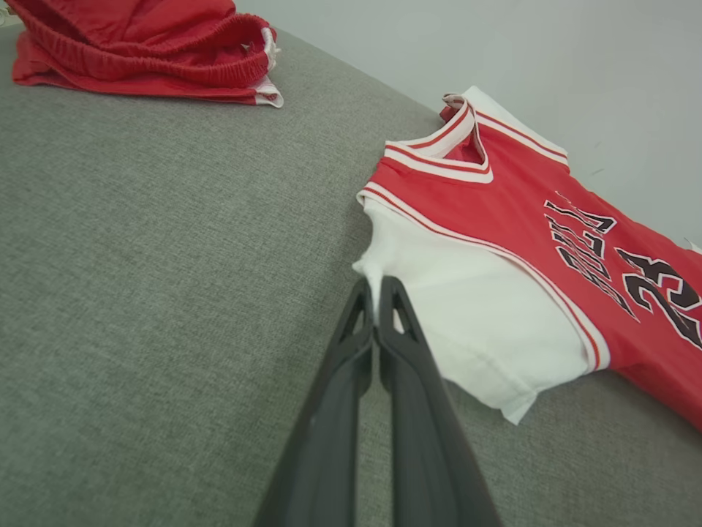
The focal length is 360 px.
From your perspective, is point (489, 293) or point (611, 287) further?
point (611, 287)

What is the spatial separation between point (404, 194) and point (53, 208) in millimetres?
165

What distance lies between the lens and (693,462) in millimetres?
190

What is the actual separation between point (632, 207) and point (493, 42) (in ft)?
1.184

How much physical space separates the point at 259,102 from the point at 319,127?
4.3cm

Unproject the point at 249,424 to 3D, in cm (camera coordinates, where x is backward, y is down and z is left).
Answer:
(-13.4, 5.9, 3.7)

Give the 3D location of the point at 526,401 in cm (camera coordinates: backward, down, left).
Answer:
(-15.4, 6.1, -7.7)

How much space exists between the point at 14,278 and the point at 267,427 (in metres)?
0.109

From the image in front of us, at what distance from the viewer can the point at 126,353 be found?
0.133 metres

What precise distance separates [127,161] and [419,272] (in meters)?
0.152

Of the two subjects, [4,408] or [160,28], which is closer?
[4,408]

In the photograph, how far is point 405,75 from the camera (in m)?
0.529

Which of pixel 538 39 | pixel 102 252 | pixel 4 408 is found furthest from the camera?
pixel 538 39

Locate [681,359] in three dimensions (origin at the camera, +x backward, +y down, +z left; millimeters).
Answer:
(-206, 60, -204)

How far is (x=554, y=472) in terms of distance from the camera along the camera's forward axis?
0.159m

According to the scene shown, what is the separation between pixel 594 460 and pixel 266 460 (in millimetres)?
157

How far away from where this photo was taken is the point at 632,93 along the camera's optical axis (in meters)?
0.471

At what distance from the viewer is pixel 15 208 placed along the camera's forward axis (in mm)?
148

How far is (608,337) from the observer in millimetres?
175

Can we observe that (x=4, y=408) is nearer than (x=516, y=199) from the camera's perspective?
Yes

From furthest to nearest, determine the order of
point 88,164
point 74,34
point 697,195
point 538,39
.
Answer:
point 697,195 > point 538,39 > point 74,34 > point 88,164

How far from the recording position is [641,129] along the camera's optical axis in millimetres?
496

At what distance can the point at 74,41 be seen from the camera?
18.5 cm
